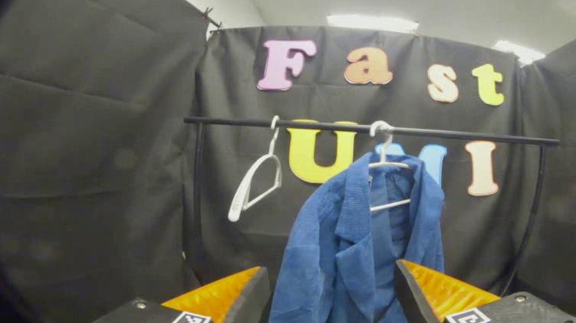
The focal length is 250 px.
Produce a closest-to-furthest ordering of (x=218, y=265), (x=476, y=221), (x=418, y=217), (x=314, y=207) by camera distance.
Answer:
(x=314, y=207)
(x=418, y=217)
(x=476, y=221)
(x=218, y=265)

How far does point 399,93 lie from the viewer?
115.9 centimetres

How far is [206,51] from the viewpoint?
4.305 feet

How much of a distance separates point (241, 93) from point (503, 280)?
190.8 centimetres

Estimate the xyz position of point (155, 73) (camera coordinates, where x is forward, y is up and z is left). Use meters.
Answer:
(1.052, 0.482, 0.705)

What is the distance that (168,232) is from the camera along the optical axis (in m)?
1.108

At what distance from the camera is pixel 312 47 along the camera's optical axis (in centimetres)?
122.9

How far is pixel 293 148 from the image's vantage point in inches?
47.22

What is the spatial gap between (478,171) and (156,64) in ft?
5.960

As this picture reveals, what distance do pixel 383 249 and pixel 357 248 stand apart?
179 millimetres

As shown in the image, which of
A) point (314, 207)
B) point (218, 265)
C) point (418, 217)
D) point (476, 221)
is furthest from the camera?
point (218, 265)

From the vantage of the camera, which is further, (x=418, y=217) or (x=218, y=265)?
(x=218, y=265)

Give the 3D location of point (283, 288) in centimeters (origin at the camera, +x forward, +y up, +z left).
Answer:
(42.7, -28.6, 2.0)

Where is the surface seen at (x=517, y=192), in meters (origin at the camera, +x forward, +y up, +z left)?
(0.841, -0.222, -1.164)

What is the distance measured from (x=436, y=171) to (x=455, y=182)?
0.124 meters

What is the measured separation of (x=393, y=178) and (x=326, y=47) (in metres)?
1.020

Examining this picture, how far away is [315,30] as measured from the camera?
1245 mm

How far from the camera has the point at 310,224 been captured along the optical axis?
16.79 inches

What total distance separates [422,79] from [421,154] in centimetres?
48.0

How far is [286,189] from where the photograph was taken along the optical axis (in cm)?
117.0

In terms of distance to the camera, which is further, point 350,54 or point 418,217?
point 350,54

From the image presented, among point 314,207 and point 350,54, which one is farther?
point 350,54

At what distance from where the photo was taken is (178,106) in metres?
1.208
